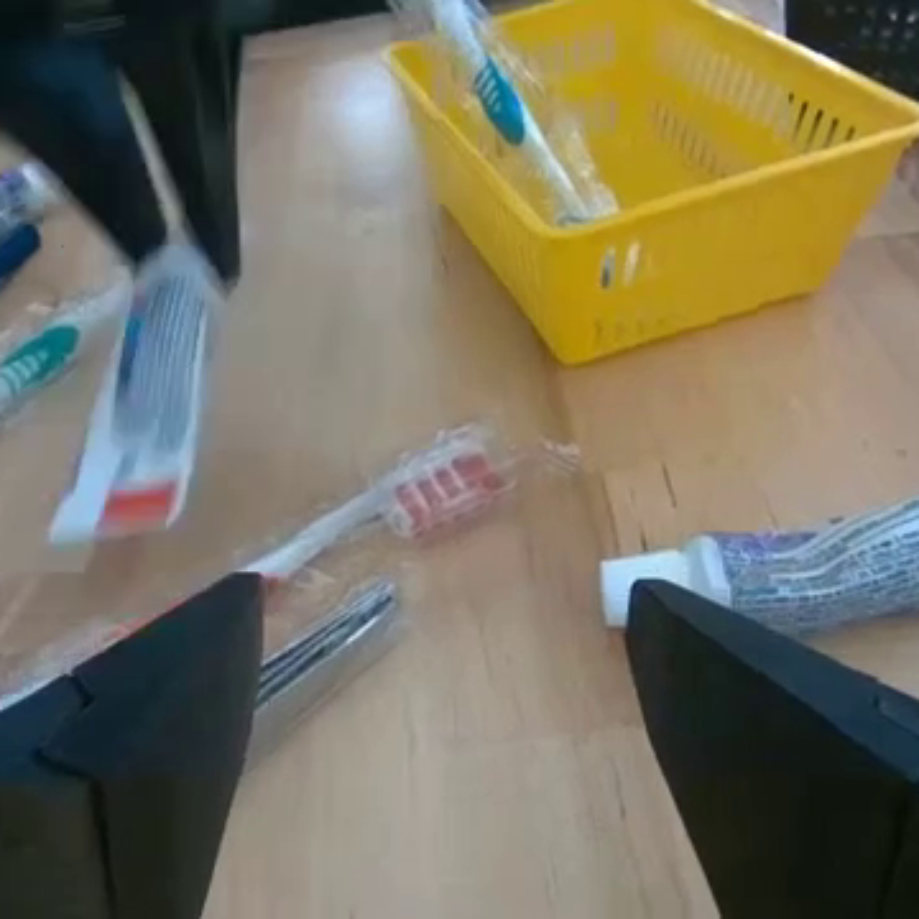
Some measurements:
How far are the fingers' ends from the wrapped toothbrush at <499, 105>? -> 22.4 centimeters
